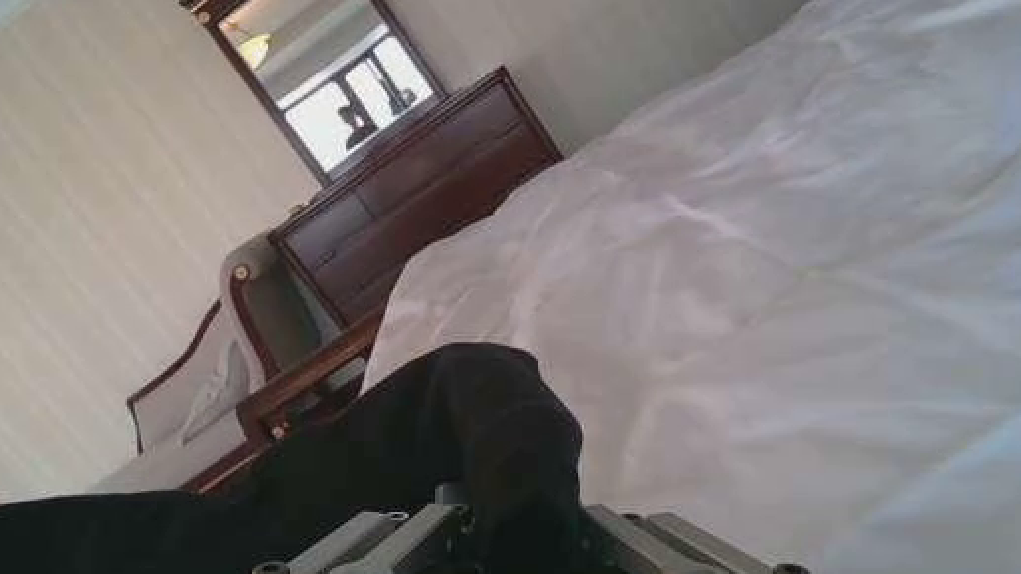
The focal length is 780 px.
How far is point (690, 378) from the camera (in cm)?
48.9
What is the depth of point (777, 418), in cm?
39.6
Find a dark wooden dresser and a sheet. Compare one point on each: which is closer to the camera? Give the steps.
Dark wooden dresser: pixel (441, 175), depth ~ 307.8 cm
Sheet: pixel (813, 294), depth ~ 47.7 cm
Comparison: 47.7 < 307.8
Closer: sheet
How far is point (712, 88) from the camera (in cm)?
137.2
